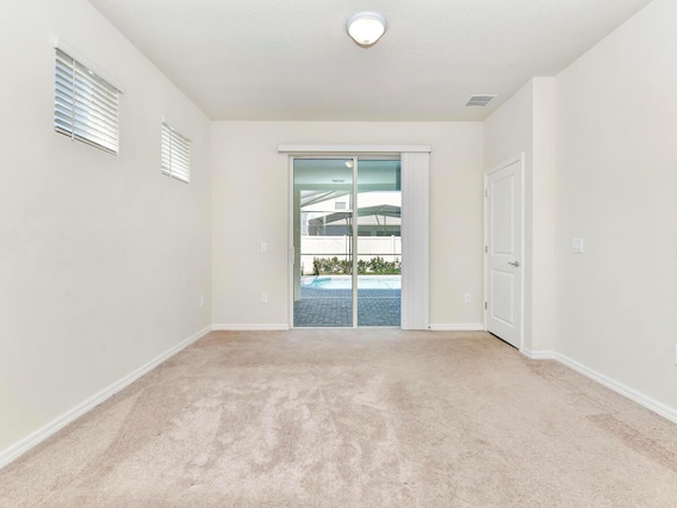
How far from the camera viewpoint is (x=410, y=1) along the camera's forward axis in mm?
2102

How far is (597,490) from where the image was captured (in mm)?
1432

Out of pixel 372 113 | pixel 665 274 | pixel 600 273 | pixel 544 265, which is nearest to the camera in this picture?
pixel 665 274

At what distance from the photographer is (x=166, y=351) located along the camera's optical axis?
3.09 metres

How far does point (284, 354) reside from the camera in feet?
10.7

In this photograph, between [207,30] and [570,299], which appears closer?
[207,30]

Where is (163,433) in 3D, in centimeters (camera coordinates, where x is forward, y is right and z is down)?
(188, -101, 104)

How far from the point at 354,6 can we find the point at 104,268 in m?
2.49

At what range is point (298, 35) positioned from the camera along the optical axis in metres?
2.43

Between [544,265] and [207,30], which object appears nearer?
[207,30]

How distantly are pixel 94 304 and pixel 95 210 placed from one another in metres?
0.64

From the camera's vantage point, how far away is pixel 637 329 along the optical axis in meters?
2.27

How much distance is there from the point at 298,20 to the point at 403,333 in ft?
10.9

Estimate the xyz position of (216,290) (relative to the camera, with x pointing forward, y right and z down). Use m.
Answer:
(4.21, -1.59, 0.47)

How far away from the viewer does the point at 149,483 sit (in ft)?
4.85

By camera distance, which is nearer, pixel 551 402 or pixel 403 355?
pixel 551 402

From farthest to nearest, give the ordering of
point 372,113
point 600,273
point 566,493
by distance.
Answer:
point 372,113 > point 600,273 > point 566,493

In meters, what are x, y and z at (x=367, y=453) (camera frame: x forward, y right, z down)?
(1.69, 0.15, 1.05)

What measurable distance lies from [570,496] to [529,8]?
2.82m

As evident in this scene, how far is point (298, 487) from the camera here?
1.46 m

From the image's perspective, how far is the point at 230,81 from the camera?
314 cm

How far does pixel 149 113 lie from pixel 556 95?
3730 millimetres

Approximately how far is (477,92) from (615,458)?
3.22 metres
